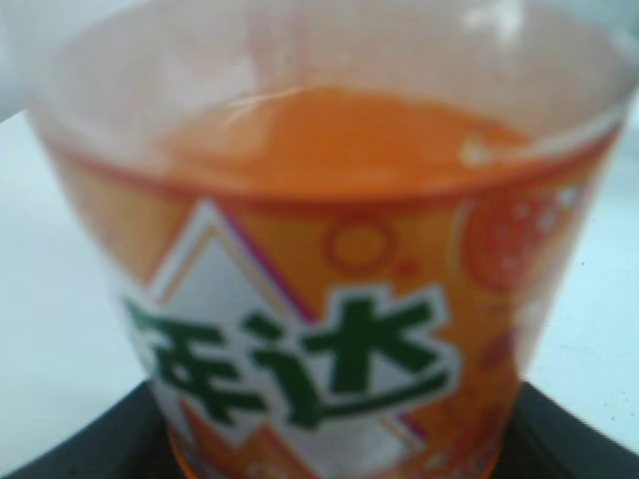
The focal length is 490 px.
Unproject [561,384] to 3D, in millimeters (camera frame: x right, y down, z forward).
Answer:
(101, 68, 207)

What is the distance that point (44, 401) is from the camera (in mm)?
202

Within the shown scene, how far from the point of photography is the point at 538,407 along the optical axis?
0.278 feet

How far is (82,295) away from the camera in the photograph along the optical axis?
247mm

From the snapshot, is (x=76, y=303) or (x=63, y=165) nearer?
(x=76, y=303)

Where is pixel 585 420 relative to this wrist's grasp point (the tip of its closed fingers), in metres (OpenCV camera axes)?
(0.102, 0.042, 0.075)

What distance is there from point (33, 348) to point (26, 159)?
179 mm

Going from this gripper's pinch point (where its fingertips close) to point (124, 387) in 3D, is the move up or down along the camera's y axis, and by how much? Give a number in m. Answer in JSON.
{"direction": "down", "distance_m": 0.033}

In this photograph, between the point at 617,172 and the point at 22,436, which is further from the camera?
the point at 617,172

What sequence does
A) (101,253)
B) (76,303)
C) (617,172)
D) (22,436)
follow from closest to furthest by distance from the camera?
(22,436)
(76,303)
(101,253)
(617,172)

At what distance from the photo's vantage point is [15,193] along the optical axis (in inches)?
12.42

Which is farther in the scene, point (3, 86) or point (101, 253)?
point (3, 86)

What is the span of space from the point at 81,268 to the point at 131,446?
21.2cm

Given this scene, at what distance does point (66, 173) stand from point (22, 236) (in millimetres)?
57

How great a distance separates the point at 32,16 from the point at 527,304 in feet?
1.424

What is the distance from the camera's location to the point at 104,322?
0.765 feet

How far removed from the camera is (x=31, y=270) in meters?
0.261

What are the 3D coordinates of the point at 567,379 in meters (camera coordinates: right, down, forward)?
(0.104, 0.066, 0.209)

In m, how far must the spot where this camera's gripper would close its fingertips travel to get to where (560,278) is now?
0.180

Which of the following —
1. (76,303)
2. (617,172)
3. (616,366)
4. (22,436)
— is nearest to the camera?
(22,436)

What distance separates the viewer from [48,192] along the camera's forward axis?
0.316 m

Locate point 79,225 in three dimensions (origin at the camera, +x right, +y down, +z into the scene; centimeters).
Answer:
(-14.0, 0.1, 28.8)

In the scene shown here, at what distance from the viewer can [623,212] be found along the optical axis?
0.970 ft

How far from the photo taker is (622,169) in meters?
0.331

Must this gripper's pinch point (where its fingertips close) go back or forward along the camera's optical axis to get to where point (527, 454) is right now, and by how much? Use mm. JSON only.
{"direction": "back", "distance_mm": 44}

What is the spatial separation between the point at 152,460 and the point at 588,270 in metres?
0.248
